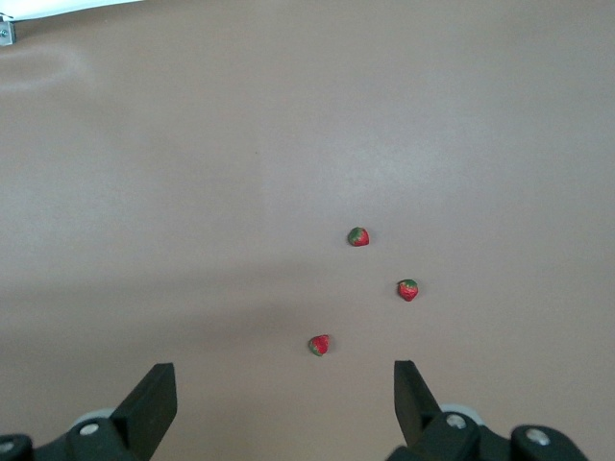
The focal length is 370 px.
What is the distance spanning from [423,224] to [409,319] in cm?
17.0

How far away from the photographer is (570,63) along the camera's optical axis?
0.613m

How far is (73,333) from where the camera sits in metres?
0.684

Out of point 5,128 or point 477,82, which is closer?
point 477,82

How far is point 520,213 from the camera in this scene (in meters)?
0.635

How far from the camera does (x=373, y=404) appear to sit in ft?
2.204

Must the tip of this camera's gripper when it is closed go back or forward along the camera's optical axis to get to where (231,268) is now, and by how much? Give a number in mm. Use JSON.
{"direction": "forward", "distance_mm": 500}

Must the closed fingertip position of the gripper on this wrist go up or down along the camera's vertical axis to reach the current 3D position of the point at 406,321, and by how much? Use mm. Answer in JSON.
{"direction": "down", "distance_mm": 99}

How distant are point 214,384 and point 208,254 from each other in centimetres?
24.2

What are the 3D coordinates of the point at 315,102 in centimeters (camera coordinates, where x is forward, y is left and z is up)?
(63.7, -1.0, 22.3)

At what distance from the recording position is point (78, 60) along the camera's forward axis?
2.131 feet

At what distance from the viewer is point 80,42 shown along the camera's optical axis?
64.7cm

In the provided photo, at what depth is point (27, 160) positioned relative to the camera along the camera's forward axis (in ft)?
2.189

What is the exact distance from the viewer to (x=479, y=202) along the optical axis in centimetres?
63.7

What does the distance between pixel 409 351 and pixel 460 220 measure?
249 mm

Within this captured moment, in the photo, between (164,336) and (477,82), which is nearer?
(477,82)

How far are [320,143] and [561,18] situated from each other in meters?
0.447

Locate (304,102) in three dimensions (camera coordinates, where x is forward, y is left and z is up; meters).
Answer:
(0.638, 0.010, 0.223)

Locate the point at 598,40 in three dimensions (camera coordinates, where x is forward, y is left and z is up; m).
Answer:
(0.608, -0.475, 0.315)

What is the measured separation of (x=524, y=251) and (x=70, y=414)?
2.892 feet

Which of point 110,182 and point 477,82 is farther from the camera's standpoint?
point 110,182

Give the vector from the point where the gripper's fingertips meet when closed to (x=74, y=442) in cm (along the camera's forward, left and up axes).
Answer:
(-6.5, 5.2, 0.3)

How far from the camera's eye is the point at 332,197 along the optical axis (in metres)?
0.648

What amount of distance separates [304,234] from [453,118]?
32.2 centimetres

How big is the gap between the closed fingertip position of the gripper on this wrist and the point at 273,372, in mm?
550
